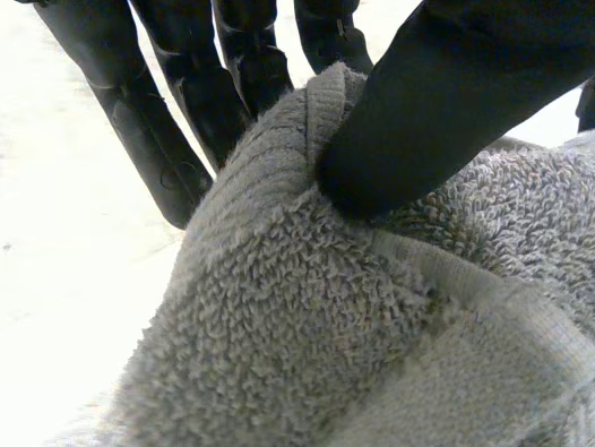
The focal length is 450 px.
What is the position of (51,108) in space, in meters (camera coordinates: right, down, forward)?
(-0.331, -0.155, 0.601)

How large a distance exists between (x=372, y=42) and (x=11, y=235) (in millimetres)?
650

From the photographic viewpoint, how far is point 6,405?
0.413 m

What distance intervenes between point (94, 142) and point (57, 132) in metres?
0.047

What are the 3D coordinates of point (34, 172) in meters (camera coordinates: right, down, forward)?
(-0.355, -0.069, 0.605)

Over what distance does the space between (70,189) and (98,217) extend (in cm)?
5.4

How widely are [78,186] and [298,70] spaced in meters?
0.384

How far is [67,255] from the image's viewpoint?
638mm

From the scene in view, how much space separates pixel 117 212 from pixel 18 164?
0.451ft

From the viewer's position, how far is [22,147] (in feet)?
1.950

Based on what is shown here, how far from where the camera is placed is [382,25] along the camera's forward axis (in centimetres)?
79.1

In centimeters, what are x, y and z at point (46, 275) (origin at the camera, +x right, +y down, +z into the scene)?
(-35.3, 7.4, 63.2)

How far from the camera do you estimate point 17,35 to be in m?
0.573

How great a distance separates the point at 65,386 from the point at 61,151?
342 mm

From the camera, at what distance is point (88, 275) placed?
654mm

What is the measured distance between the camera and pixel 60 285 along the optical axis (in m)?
0.640

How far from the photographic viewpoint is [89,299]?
0.602m

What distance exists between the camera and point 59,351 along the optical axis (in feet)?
1.580
